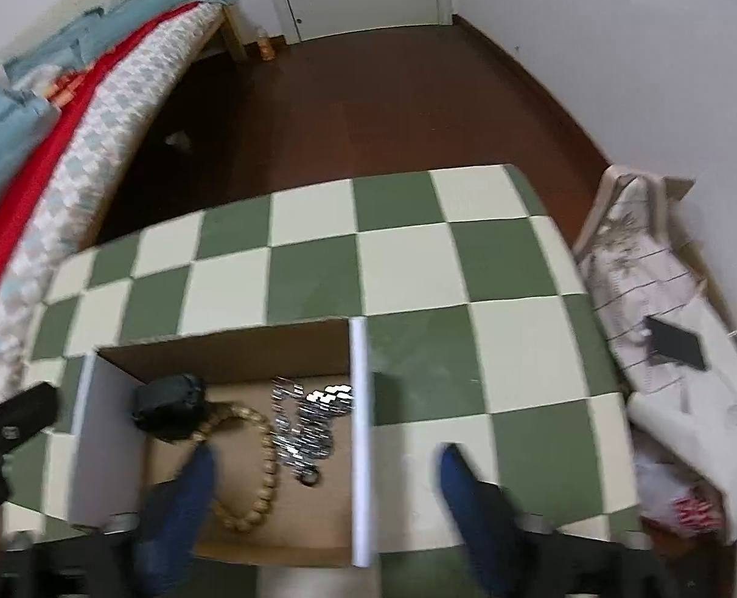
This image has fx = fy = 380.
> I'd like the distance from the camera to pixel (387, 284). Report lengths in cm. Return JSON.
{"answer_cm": 28.2}
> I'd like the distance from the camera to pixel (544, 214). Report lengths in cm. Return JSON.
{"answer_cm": 30.7}
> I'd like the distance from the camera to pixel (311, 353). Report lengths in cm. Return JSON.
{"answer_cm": 21.8}
